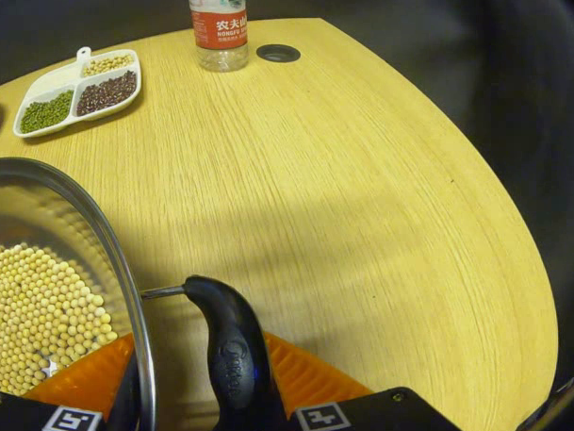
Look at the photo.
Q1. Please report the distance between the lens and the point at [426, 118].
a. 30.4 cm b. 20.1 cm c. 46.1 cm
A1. a.

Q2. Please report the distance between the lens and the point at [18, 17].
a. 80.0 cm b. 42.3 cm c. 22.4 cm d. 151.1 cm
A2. c.

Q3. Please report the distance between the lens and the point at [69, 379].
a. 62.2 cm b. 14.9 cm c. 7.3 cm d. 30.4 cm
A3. c.

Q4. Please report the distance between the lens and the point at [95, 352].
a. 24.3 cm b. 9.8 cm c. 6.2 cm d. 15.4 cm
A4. b.

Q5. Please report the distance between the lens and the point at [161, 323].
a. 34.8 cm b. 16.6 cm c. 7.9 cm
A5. b.

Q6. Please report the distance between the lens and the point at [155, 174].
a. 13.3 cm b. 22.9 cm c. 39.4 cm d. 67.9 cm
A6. b.

